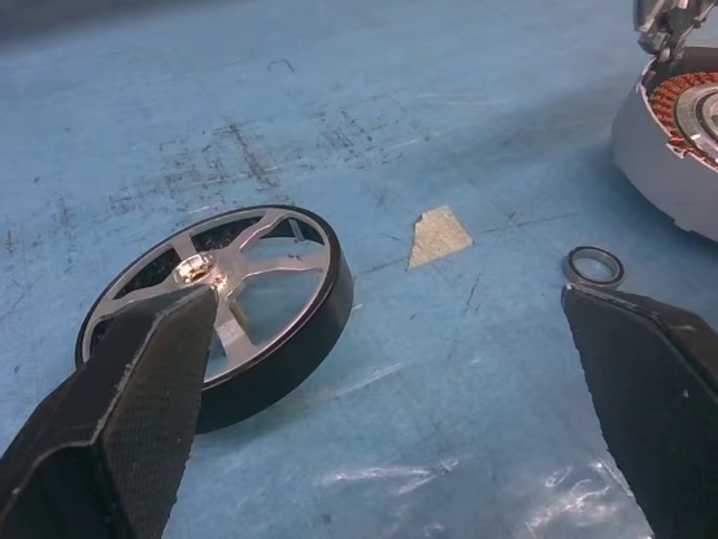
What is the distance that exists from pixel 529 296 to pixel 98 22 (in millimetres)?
344

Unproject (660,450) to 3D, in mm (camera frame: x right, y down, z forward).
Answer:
(44, 26, 75)

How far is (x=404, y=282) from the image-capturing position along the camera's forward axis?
0.187 m

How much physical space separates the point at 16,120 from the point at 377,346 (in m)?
0.238

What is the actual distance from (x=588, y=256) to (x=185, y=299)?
157mm

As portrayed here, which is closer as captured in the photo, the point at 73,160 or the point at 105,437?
the point at 105,437

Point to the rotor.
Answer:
(226,307)

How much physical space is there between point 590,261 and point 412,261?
6.6cm

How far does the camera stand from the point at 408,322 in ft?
0.572

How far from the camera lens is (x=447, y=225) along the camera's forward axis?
0.677 feet

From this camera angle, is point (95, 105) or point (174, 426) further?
point (95, 105)

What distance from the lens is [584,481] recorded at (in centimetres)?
13.8

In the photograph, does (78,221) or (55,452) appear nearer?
(55,452)

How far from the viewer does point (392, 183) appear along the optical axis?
0.225 m

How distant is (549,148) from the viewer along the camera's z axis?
24.0 centimetres

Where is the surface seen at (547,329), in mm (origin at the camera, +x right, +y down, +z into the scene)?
(62, 20, 172)

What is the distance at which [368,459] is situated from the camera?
14.2 cm

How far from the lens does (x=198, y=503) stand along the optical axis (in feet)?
0.439
